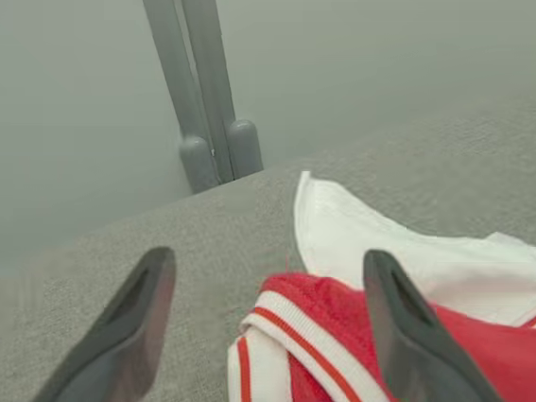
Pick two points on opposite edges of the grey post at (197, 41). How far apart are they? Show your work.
Physical size ≈ 7.6 cm
Endpoints: (157, 53), (221, 35)
Size in pixels = sqrt((221 - 157)^2 + (53 - 35)^2) = 66 px
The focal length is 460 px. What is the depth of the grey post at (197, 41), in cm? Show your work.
Distance from the camera = focal length * physical size / size in pixels = 460 * 7.6 / 66 = 53.0 cm
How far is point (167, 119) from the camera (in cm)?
56.8
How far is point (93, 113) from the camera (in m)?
0.53
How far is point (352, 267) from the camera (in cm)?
18.8
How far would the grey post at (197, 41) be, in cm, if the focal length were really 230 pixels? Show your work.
Distance from the camera = focal length * physical size / size in pixels = 230 * 7.6 / 66 = 26.5 cm
